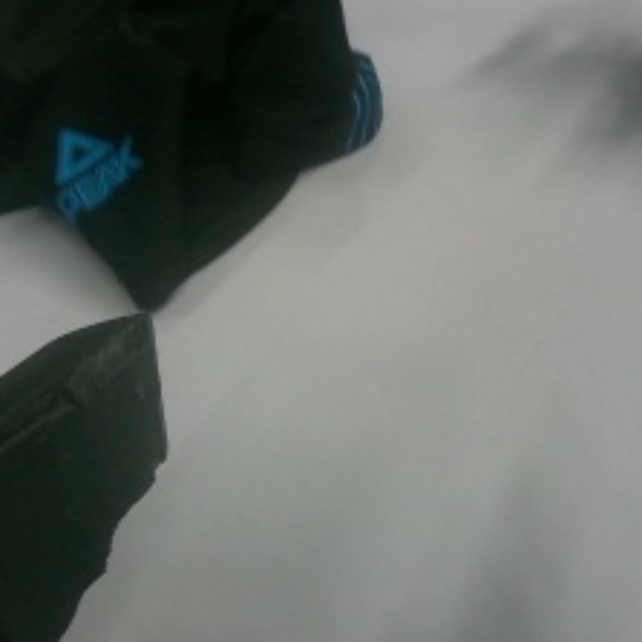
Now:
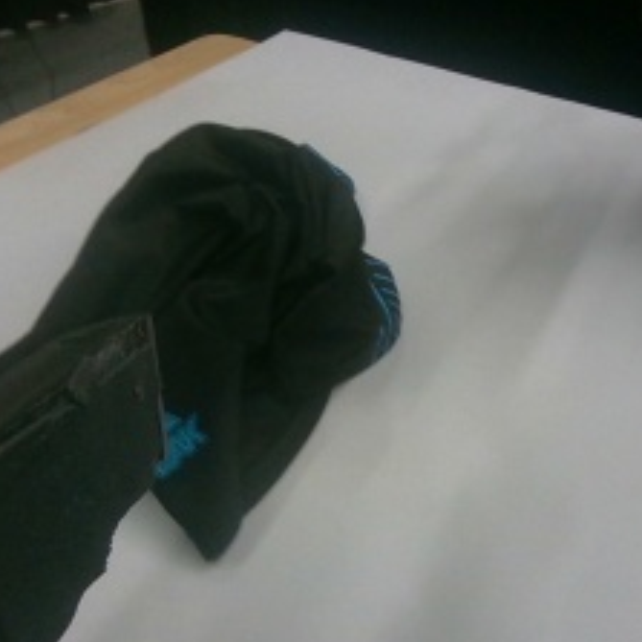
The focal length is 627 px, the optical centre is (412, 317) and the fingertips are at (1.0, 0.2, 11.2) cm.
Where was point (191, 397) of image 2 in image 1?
[126, 120]
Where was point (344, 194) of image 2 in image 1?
out of view
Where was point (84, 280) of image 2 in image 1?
out of view
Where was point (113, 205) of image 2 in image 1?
out of view
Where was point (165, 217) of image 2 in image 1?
out of view
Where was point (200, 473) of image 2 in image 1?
[133, 205]
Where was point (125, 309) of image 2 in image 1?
[51, 30]
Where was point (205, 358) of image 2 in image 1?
[143, 73]
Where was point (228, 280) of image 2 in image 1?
[178, 14]
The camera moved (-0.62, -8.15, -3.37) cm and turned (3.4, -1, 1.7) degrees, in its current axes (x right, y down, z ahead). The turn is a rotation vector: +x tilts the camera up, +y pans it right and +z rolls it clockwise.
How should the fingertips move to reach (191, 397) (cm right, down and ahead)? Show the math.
Match in image 1: (126, 120)
Lens distortion: small
Corrected for the turn = (126, 120) rotated by (-3.4, 1, -1.7) degrees = (139, 170)
Shift in y = 170 - 397 = -227 px
Pixels from centre = 170 - 317 = -147 px
Depth = (focal length · move down - pixels from centre · move ahead) / shift = (627 · (-8.15) - (-147) · (-3.37)) / (-227) = (-5110.05 - 495.39) / (-227) = -5605.44 / (-227) = 24.7 cm
Right of the camera = (x - centre x) · depth / focal length = (191 - 412) · 24.7 / 627 = -8.7 cm
Down from the camera = (y - centre y) · depth / focal length = (397 - 317) · 24.7 / 627 = 3.2 cm
From the fingertips = (right, down, depth) - fingertips = (-8.7, 3.2, 24.7) - (1.0, 0.2, 11.2) = (-9.7, 3.0, 13.5) cm
If I closed now, would that point be between the fingertips? no
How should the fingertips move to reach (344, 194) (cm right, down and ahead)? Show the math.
Match in image 1: out of view, so can't triangulate
Estimated depth ≈ 29.8 cm
Right of the camera = (x - centre x) · depth / focal length = (344 - 412) · 29.8 / 627 = -3.2 cm
Down from the camera = (y - centre y) · depth / focal length = (194 - 317) · 29.8 / 627 = -5.8 cm
From the fingertips = (right, down, depth) - fingertips = (-3.2, -5.8, 29.8) - (1.0, 0.2, 11.2) = (-4.2, -6.0, 18.6) cm
If I closed now, would that point be between the fingertips? no
